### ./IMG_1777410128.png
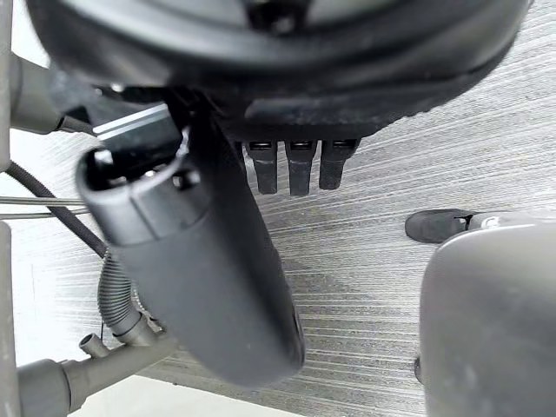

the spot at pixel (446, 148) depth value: 20.2 inches
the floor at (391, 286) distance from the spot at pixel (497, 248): 20.0 inches
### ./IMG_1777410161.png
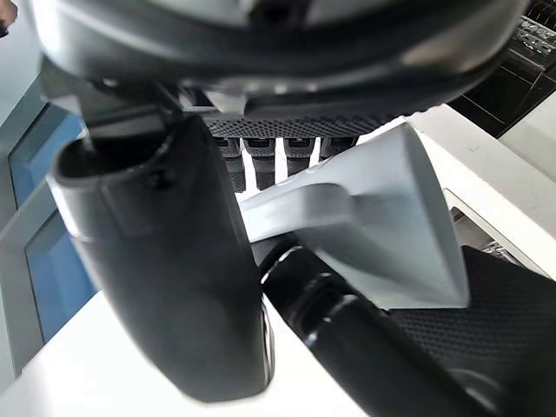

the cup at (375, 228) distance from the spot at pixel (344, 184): 0.7 inches
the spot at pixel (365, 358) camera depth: 2.5 inches
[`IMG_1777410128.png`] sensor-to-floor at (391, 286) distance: 22.0 inches
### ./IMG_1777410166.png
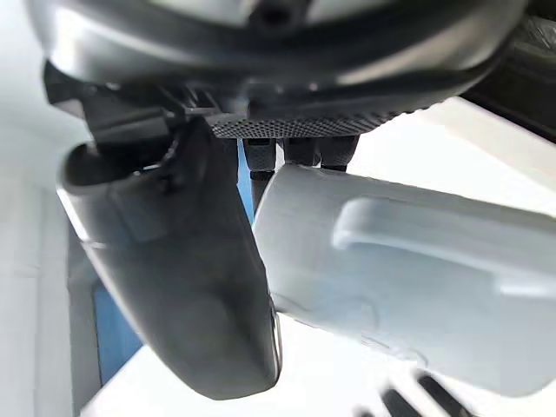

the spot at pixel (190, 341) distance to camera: 2.7 inches
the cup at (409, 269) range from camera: 3.1 inches
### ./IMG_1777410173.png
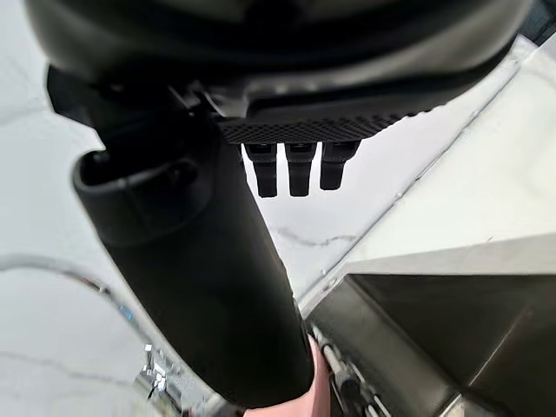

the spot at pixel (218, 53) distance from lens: 1.6 inches
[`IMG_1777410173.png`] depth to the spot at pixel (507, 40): 1.8 inches
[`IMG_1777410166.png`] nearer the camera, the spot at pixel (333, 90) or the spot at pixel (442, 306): the spot at pixel (333, 90)
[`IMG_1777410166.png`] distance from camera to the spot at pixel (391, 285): 3.1 inches
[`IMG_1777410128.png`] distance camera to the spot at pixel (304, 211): 25.6 inches
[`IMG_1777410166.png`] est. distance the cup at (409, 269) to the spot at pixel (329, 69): 2.4 inches
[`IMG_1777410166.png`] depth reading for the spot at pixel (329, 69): 1.8 inches
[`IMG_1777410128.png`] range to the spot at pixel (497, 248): 3.8 inches
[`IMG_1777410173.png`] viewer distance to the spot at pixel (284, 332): 3.2 inches
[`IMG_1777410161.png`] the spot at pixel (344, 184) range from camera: 3.4 inches
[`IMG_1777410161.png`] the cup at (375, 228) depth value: 3.2 inches
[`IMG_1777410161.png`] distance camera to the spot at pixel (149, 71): 1.8 inches
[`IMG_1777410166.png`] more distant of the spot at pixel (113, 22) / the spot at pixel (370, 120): the spot at pixel (370, 120)
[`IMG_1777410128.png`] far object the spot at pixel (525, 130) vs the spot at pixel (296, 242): the spot at pixel (296, 242)
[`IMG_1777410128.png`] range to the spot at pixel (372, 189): 22.7 inches
